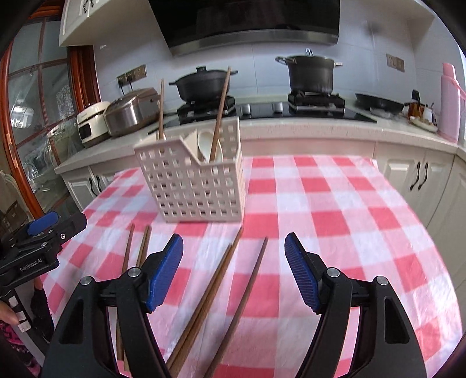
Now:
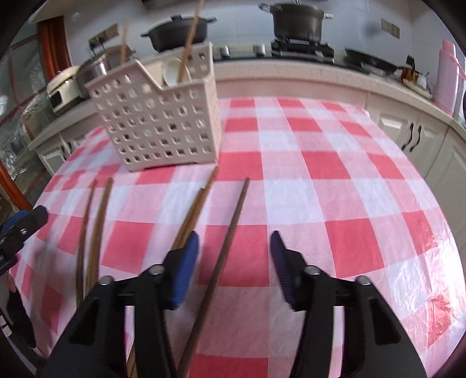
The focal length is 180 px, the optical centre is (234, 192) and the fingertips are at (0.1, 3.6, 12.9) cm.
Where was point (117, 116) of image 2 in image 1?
[160, 178]
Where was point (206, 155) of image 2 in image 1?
[233, 217]
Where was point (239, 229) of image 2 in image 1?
[258, 277]
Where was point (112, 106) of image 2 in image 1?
[156, 170]
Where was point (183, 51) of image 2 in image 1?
[214, 123]
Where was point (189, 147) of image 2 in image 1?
[220, 210]
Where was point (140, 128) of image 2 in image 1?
[180, 191]
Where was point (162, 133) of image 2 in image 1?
[198, 197]
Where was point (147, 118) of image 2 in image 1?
[187, 184]
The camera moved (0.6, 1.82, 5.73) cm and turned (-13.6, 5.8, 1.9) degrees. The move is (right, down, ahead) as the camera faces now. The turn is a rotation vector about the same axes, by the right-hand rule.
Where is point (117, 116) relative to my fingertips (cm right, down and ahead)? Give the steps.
Same point in image 1: (160, 178)
Lens distortion: too large to triangulate
Depth ≈ 16.9 cm
Right of the camera ≈ -14.0 cm
Down from the camera ≈ -9.2 cm
From the fingertips = (right, down, depth) - fingertips = (-14.0, -9.2, 16.9) - (0.1, 3.6, 12.9) = (-14.1, -12.8, 4.0) cm
Between the fingers? no
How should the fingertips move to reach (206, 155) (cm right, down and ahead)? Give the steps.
Same point in image 1: (233, 217)
Lens distortion: too large to triangulate
Depth ≈ 21.7 cm
Right of the camera = (x - centre x) × depth / focal length = (206 - 234) × 21.7 / 180 = -3.4 cm
Down from the camera = (y - centre y) × depth / focal length = (155 - 192) × 21.7 / 180 = -4.5 cm
From the fingertips = (right, down, depth) - fingertips = (-3.4, -4.5, 21.7) - (0.1, 3.6, 12.9) = (-3.5, -8.1, 8.8) cm
Between the fingers? no
